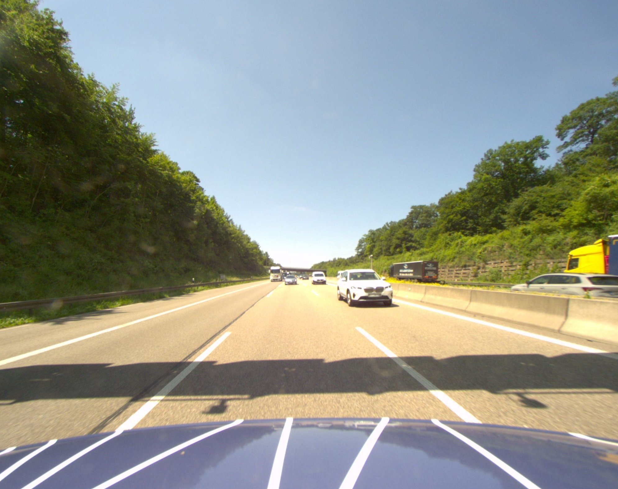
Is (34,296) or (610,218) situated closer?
(34,296)

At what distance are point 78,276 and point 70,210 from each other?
14.9 metres

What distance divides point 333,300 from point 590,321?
11058 millimetres

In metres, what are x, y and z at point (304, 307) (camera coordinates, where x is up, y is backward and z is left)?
(-3.07, -13.52, 0.28)

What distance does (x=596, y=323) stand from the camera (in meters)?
6.11

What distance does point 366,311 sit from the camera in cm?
1167

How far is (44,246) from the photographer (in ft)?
61.5

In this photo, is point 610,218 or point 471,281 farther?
point 471,281

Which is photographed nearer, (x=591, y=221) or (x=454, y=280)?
(x=591, y=221)

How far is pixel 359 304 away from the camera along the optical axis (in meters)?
14.1

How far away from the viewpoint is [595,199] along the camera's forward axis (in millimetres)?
30764

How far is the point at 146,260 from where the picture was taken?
31.6 metres

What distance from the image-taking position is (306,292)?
22.9 metres

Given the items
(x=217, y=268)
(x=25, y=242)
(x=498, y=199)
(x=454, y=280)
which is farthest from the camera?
(x=498, y=199)

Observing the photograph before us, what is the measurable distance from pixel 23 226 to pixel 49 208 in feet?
12.2

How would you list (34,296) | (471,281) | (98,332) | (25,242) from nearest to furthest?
(98,332)
(34,296)
(25,242)
(471,281)

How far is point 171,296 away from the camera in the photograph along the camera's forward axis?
834 inches

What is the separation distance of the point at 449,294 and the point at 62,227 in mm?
26630

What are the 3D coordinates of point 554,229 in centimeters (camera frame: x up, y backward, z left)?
(144, -3645, -2900)

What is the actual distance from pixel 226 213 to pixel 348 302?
71.5 meters

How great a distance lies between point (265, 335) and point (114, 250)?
25960 millimetres

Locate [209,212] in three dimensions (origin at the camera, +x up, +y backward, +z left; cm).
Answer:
(669, -6144, 2206)

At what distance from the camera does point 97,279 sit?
61.7ft
